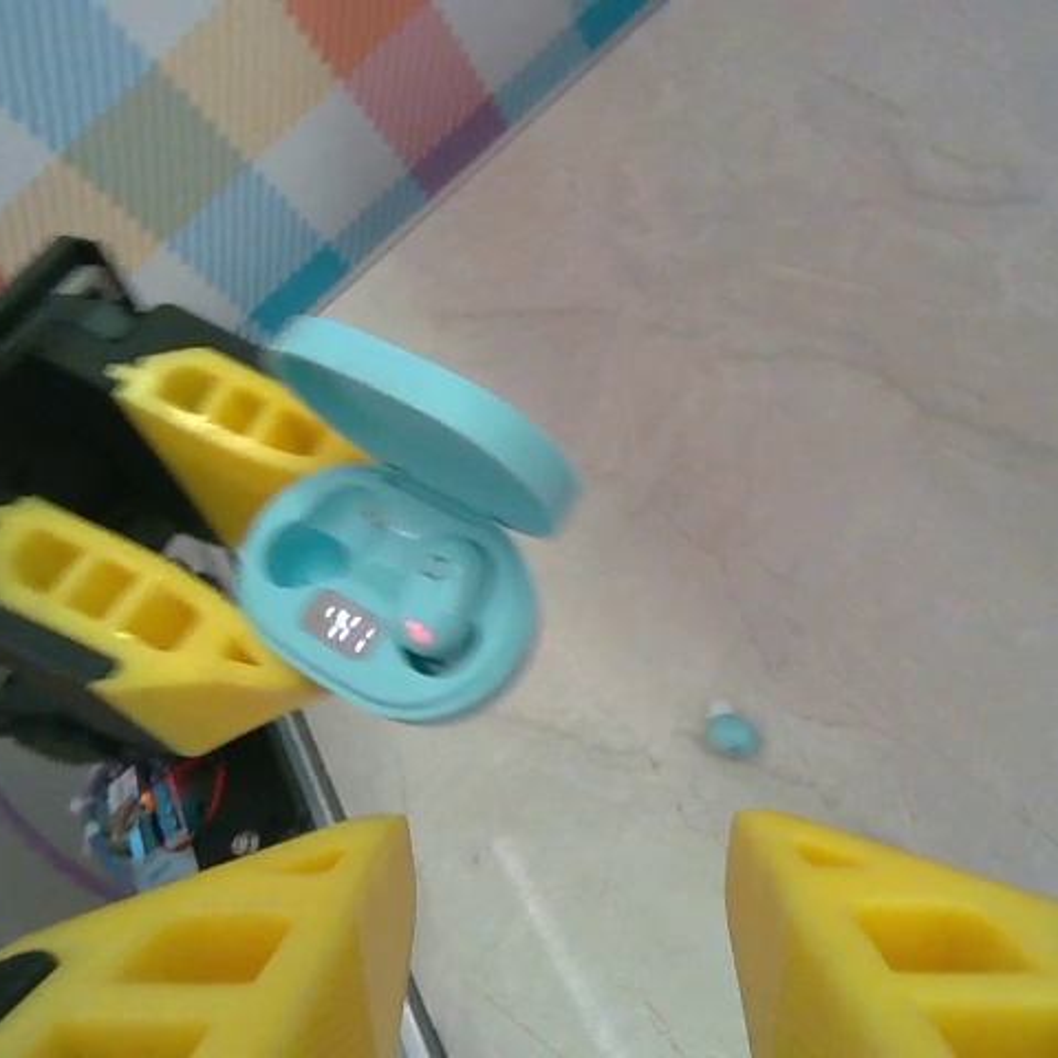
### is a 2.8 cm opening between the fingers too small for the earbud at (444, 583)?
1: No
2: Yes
1

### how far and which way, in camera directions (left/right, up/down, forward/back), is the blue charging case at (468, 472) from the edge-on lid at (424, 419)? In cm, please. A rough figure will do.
1 cm right, then 1 cm down, then 1 cm forward

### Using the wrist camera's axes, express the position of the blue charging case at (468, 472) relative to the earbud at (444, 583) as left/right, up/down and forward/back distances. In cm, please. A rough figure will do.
0 cm right, then 2 cm up, then 1 cm back

